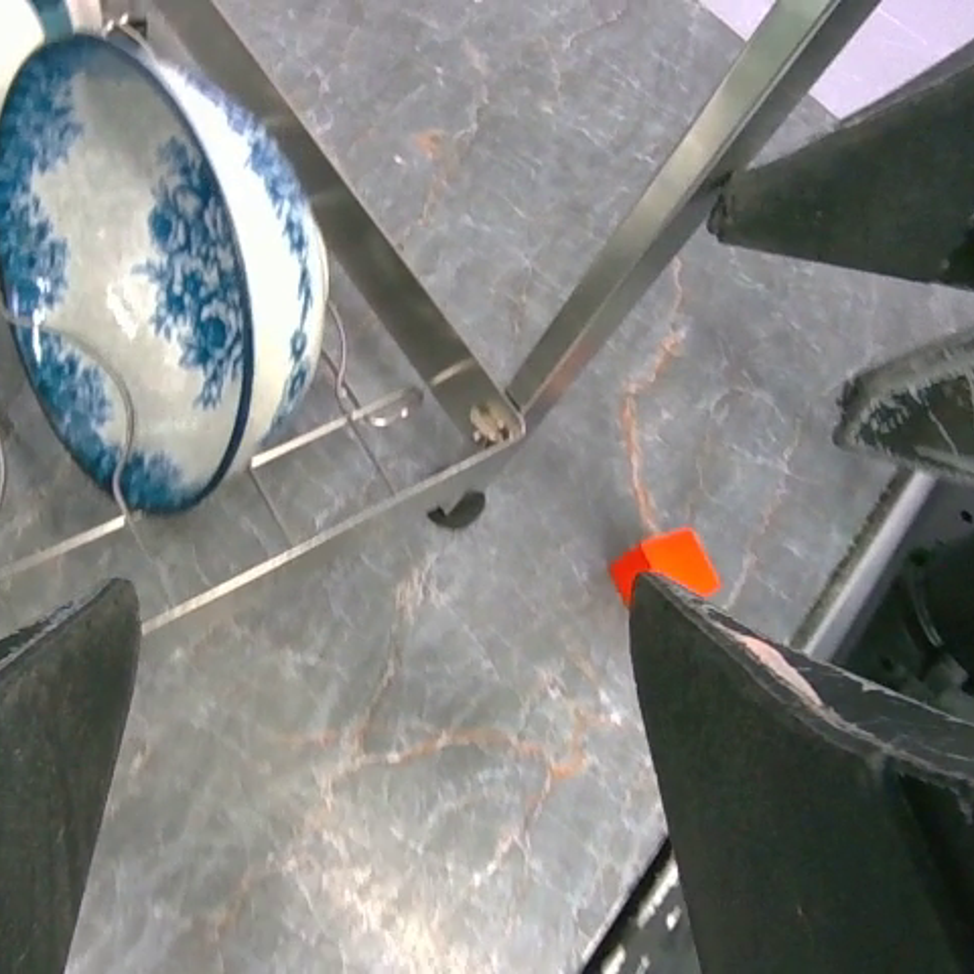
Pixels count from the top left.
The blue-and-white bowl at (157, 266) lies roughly 14 centimetres from the fingertips.
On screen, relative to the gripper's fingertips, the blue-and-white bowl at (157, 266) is higher.
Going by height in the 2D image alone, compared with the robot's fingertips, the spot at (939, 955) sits lower.
